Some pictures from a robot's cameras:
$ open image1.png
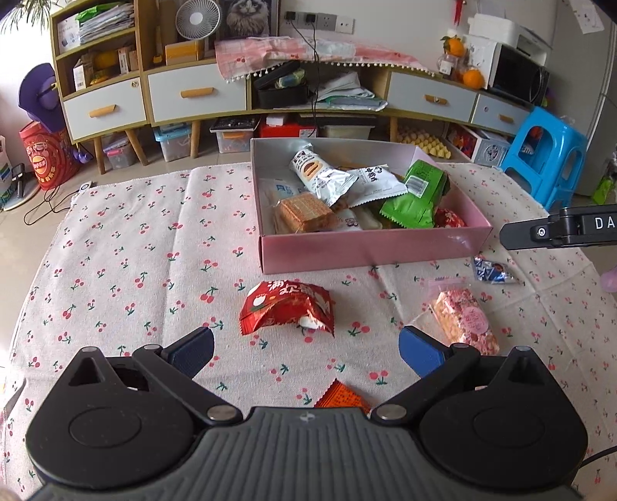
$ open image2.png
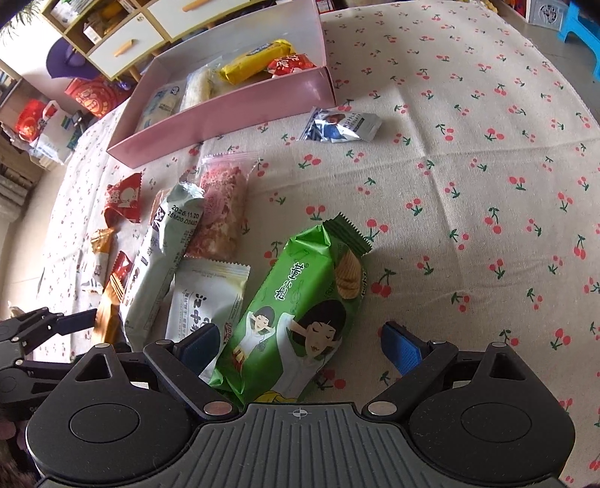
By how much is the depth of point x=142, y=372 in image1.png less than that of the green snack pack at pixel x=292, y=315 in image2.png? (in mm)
43 mm

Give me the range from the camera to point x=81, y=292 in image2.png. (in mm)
255 mm

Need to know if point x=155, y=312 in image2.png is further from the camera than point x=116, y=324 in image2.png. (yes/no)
no

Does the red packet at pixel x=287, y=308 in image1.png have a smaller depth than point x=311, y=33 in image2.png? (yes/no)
yes

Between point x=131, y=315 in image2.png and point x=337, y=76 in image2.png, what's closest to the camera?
point x=131, y=315 in image2.png

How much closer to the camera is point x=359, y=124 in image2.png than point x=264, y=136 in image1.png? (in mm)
843 mm

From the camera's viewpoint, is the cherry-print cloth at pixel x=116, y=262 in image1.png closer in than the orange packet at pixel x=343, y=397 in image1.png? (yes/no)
no

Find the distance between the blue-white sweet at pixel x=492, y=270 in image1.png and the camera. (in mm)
260 mm

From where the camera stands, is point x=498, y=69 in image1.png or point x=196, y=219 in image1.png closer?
point x=196, y=219 in image1.png

